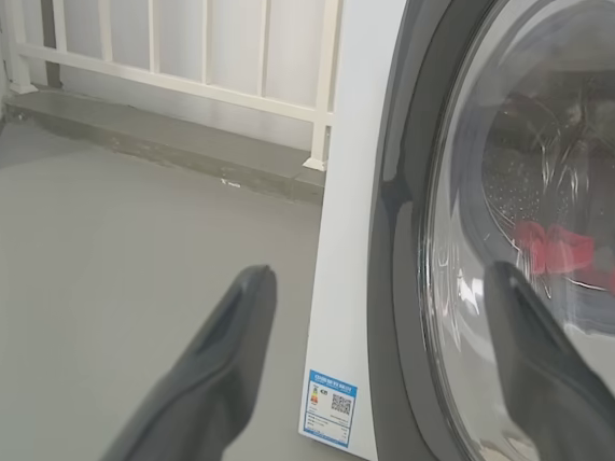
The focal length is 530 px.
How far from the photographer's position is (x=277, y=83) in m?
1.47

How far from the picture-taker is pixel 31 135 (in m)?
1.80

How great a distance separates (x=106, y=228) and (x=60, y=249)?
0.12m

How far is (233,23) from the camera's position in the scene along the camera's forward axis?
4.732ft

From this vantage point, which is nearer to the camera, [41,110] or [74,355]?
[74,355]

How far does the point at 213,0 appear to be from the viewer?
1438 millimetres

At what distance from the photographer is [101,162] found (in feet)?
5.36

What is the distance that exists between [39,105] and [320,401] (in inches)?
55.01

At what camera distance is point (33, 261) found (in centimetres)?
115.6

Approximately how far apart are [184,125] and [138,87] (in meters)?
0.18

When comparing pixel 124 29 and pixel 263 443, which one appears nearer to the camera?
pixel 263 443

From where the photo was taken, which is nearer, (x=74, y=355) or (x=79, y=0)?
(x=74, y=355)

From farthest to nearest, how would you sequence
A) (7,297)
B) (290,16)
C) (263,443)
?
(290,16), (7,297), (263,443)

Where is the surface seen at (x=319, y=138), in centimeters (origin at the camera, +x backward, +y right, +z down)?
(-147.4, 3.8, -25.5)

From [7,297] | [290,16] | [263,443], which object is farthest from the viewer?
[290,16]

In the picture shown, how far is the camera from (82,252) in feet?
3.95

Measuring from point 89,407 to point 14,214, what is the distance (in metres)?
0.71

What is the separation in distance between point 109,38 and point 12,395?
1092 mm

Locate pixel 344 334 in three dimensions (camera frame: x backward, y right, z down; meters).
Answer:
(-0.643, 0.047, 0.129)

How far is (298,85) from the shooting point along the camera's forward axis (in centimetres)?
145.1

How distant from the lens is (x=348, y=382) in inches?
26.45

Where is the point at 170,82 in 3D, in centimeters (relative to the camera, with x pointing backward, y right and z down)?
(-153.5, -37.8, -41.5)

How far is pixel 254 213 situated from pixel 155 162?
37.4cm
